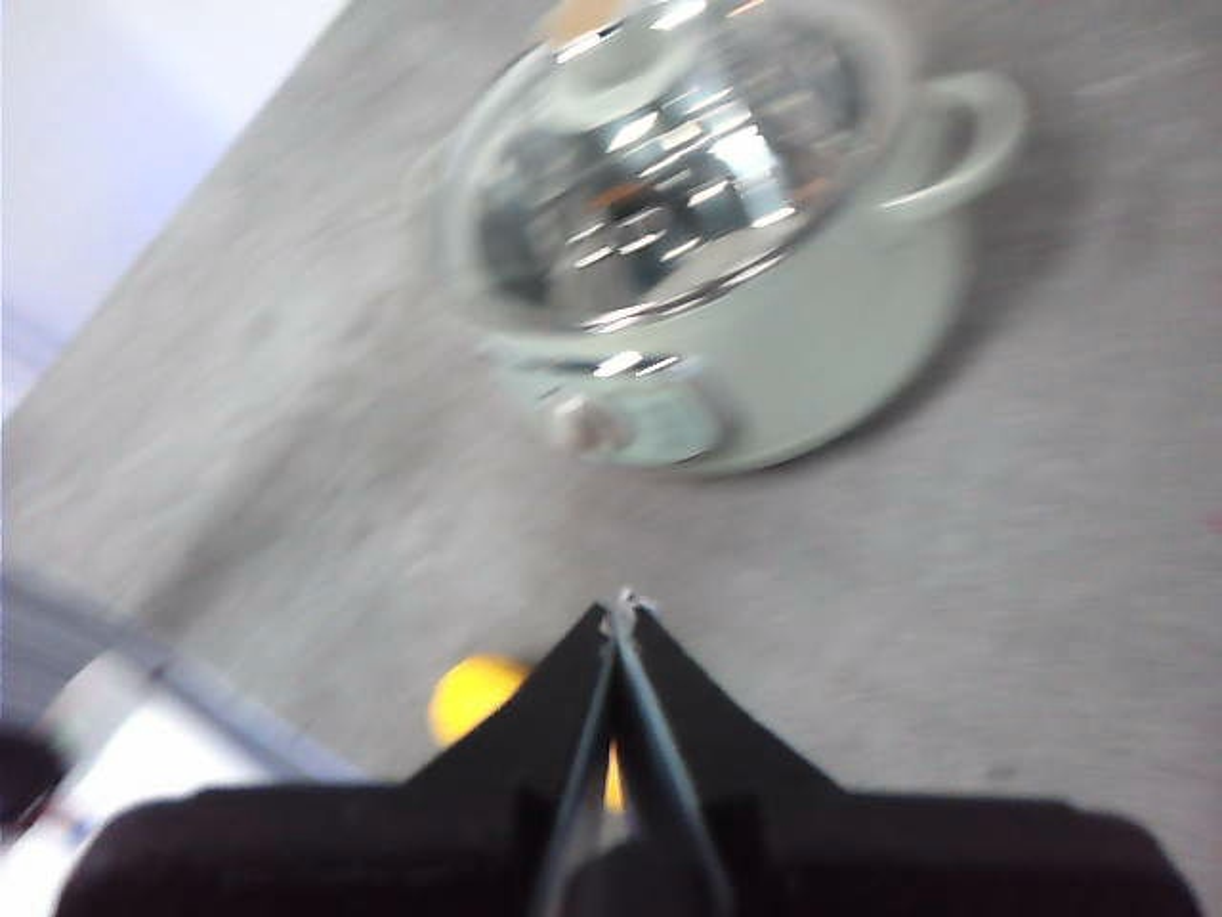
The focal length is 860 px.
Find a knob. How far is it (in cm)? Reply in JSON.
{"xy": [583, 425], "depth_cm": 37.7}
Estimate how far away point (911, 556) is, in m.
0.377
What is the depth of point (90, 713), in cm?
55.3
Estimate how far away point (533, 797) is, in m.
0.066
